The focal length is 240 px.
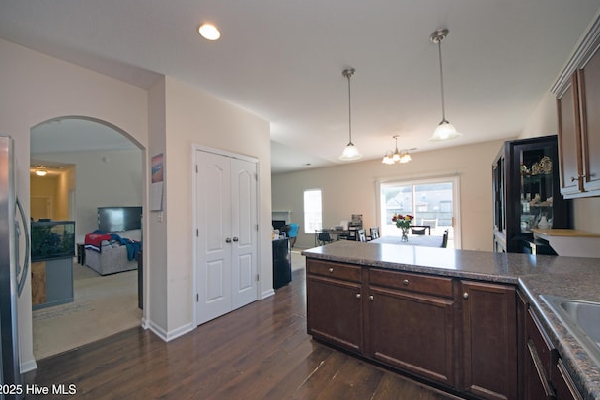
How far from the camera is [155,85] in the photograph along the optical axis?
2712mm

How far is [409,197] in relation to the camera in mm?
6191

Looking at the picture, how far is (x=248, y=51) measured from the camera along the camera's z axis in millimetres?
2132

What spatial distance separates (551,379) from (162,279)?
2.93 m

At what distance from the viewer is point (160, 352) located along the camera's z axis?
2.29 meters

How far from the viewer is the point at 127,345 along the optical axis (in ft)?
7.94

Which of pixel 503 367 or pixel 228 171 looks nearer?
pixel 503 367

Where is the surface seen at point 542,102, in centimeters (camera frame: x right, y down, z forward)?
(315, -127, 314)

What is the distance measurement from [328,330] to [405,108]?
2.98 meters

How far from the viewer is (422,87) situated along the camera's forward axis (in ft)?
9.10

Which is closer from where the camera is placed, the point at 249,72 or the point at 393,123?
the point at 249,72

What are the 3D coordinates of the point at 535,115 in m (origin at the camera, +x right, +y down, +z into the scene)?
(3.39, -1.22, 3.48)

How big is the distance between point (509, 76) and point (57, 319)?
5.87 m

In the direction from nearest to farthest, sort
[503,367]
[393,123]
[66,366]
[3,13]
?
[503,367], [3,13], [66,366], [393,123]

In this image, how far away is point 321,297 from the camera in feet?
7.41

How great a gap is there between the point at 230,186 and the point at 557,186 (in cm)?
357

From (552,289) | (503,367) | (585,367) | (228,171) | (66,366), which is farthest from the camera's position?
(228,171)

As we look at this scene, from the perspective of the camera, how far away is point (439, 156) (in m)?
5.72

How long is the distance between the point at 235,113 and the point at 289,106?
730 mm

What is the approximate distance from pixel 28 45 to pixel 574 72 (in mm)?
4032

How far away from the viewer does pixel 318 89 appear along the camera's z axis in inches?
111

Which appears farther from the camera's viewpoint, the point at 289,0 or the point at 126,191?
the point at 126,191

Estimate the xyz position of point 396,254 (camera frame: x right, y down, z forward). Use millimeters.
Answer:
(838, 475, 2121)
